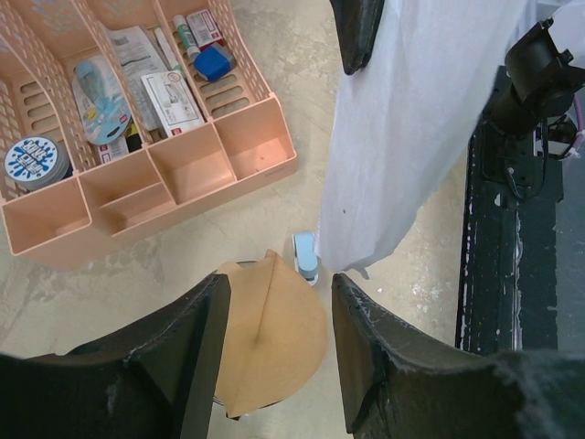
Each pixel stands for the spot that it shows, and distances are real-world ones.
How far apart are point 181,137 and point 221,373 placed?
272 mm

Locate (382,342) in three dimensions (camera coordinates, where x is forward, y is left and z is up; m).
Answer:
(0.077, -0.019, -0.026)

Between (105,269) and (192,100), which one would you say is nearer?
(105,269)

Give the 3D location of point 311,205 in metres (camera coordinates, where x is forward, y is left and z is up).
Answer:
(0.477, -0.019, 0.023)

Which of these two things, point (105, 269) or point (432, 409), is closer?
point (432, 409)

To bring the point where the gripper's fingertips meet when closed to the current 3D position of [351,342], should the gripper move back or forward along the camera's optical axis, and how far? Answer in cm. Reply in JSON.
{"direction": "back", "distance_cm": 4.9}

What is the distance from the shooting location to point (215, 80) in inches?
20.97

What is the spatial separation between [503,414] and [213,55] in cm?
57.5

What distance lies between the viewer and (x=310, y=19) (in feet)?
1.91

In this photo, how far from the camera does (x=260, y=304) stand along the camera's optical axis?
30.3cm

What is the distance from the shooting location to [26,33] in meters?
0.44

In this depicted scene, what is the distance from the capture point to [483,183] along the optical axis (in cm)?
48.7

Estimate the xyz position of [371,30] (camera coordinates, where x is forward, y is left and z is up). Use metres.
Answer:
(0.106, -0.022, 0.058)

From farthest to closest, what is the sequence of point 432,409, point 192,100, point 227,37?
point 227,37, point 192,100, point 432,409

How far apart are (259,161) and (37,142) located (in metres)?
0.27

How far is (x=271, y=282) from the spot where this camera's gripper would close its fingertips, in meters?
0.14

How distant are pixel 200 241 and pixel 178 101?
189 mm

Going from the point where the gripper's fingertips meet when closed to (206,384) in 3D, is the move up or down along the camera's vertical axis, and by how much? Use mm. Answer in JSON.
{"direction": "down", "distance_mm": 26}

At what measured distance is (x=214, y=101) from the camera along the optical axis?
1.717 feet

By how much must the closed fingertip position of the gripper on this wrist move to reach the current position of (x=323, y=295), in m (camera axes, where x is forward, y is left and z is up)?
(0.290, -0.040, -0.065)

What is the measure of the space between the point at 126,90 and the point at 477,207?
0.48m

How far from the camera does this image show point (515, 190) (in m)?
0.48

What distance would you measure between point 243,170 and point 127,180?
0.481ft

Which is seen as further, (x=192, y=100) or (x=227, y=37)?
(x=227, y=37)

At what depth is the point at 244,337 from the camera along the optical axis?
318 mm

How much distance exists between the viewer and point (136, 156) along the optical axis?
1.322ft

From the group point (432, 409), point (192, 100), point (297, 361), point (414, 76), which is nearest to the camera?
point (432, 409)
